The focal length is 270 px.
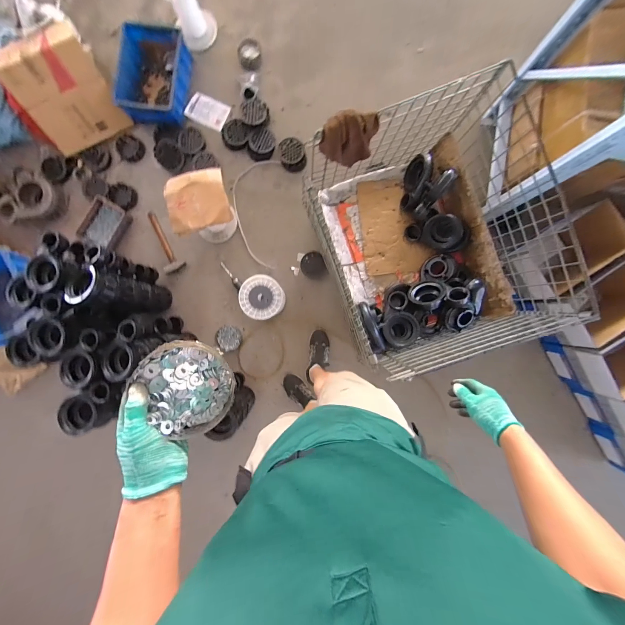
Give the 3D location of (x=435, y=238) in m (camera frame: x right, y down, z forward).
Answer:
(0.522, -0.314, 1.130)

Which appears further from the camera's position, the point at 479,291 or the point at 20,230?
the point at 20,230

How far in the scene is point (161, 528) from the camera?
0.325 m

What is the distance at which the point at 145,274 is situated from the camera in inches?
47.51

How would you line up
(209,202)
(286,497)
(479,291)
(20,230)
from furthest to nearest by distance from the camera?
(20,230) > (209,202) > (479,291) > (286,497)

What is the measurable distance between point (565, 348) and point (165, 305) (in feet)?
6.065

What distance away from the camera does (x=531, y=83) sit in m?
1.109

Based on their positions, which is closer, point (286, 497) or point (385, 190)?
point (286, 497)

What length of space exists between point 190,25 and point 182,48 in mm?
99

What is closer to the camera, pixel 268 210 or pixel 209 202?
pixel 209 202

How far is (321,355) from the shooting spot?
129.6 centimetres

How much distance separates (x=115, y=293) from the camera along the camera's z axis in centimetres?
101.5

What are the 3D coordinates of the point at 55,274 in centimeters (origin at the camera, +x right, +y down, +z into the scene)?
(-93.7, -13.7, 97.3)

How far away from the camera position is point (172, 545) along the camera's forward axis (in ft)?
1.080

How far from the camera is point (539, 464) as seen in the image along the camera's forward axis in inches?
16.57

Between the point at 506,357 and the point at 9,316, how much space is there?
256.0cm

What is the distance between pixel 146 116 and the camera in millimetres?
1330

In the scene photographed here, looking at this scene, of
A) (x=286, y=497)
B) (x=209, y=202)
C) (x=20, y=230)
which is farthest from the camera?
(x=20, y=230)

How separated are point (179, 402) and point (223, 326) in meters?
1.009

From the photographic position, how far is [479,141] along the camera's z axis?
92.5 cm

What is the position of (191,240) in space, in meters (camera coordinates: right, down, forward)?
(-0.607, -0.361, 1.342)

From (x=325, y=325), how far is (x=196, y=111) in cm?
125.3

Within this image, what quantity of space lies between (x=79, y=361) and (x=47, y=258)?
388 mm
